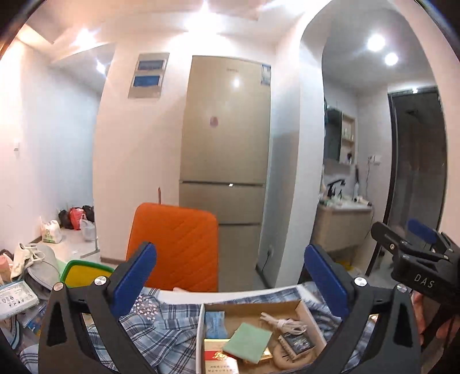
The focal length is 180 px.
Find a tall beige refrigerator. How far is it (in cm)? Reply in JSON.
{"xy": [226, 130], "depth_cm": 95.8}
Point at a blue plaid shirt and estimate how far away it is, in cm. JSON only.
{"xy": [179, 325], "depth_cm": 29.3}
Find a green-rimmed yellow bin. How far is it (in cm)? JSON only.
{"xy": [90, 272], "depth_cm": 29.4}
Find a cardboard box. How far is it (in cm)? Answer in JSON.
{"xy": [237, 313], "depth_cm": 33.7}
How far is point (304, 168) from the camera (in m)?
1.169
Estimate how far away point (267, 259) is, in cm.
149.9
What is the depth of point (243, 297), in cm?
41.5
